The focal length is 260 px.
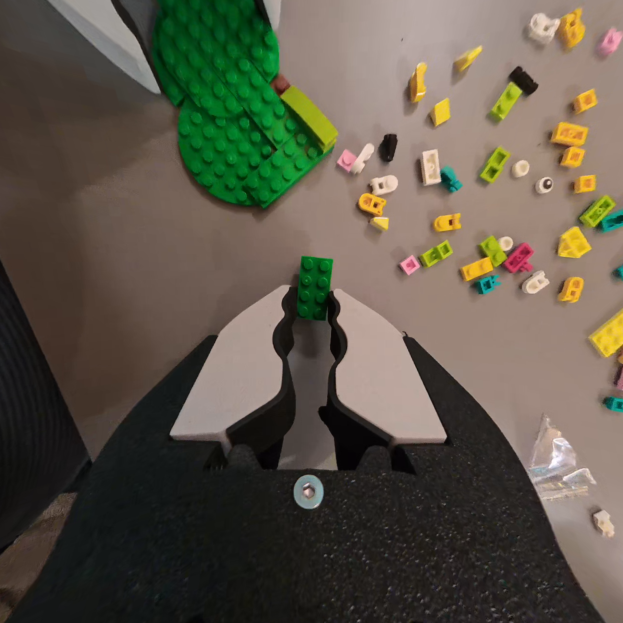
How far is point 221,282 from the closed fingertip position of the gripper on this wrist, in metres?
0.05

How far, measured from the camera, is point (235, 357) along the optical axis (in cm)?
8.5

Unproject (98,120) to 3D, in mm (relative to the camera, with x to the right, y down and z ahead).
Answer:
(-105, -94, 129)

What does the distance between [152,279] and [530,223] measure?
21.2cm

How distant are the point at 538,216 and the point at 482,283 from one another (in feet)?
0.16

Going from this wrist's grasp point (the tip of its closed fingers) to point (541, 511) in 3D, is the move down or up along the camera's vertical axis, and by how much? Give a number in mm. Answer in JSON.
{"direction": "down", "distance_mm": 49}

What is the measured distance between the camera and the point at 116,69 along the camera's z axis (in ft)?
0.41

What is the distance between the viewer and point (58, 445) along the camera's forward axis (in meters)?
0.17

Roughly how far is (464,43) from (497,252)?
10.8cm

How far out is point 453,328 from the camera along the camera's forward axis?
154mm

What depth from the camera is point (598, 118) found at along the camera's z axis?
0.466 ft

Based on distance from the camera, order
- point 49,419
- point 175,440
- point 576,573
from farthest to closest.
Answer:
point 576,573 → point 49,419 → point 175,440

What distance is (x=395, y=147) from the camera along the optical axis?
0.13 m

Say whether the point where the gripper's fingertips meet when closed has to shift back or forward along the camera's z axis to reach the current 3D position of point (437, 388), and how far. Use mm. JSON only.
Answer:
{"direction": "back", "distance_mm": 68}

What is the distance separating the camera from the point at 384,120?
0.14 metres

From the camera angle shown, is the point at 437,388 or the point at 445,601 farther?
the point at 437,388

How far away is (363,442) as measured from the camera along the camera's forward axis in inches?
2.69

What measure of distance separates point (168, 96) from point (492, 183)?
173 mm

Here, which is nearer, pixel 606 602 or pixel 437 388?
pixel 437 388

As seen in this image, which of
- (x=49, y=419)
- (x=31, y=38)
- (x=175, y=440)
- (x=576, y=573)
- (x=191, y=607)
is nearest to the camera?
(x=191, y=607)

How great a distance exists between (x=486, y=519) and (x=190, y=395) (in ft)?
0.23

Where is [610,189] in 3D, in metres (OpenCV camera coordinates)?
(0.169, -0.069, 0.147)

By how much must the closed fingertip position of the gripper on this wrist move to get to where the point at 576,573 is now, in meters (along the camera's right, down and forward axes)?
(0.184, 0.192, 0.038)

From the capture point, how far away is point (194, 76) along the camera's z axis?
0.403ft

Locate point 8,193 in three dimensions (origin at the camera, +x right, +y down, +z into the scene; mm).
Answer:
(-152, -59, 131)

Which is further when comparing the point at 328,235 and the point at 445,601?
the point at 328,235

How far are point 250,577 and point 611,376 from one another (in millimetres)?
232
